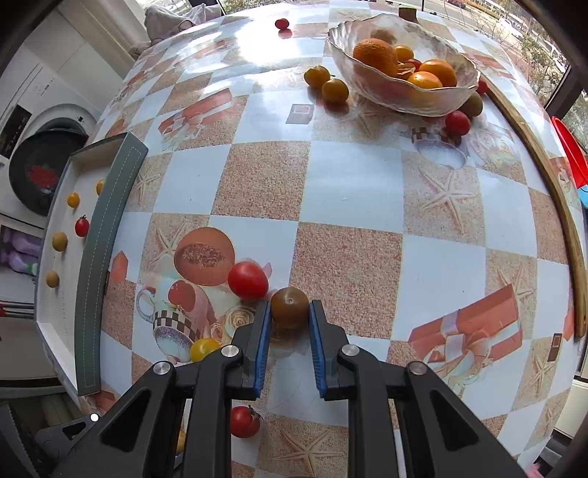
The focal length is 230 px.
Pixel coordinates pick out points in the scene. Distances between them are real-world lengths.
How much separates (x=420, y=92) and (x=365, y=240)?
10.8 centimetres

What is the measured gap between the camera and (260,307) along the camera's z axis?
0.113m

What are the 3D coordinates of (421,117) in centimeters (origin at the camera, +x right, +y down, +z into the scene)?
(11.0, -11.1, 13.8)

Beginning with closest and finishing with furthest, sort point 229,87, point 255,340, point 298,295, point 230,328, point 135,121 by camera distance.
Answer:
point 255,340 < point 298,295 < point 230,328 < point 229,87 < point 135,121

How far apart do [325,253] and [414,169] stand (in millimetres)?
88

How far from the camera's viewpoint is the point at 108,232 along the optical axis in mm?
172

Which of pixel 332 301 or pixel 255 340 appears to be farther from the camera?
pixel 332 301

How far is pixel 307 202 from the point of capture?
14.4cm

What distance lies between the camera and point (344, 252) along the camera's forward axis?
133 millimetres

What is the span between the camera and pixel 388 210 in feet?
0.432

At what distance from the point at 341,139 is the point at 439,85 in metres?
0.096

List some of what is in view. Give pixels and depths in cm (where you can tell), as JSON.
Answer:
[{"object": "glass bowl", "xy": [434, 104]}, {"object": "dark brownish tomato", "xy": [289, 306], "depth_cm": 11.3}]

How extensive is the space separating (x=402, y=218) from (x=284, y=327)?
0.097 metres

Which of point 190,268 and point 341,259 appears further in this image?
point 190,268

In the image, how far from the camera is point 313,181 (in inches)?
5.76

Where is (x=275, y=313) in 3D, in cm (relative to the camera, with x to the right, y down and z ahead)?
(-0.7, 3.3, 11.7)

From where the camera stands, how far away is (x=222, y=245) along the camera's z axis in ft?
0.498

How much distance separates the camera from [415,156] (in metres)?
0.134
